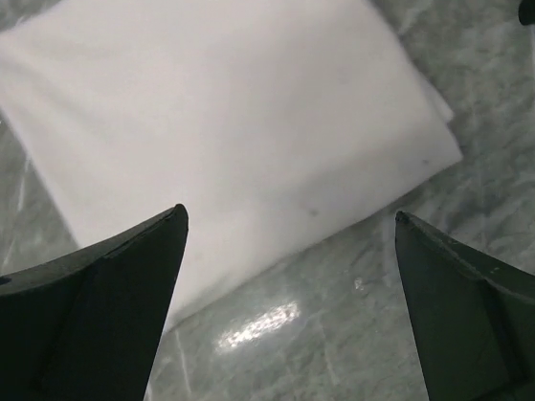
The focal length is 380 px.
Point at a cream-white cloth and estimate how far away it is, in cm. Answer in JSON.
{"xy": [226, 79], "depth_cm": 23.5}
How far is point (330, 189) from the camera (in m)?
0.244
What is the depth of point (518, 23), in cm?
23.8
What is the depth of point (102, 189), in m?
0.245
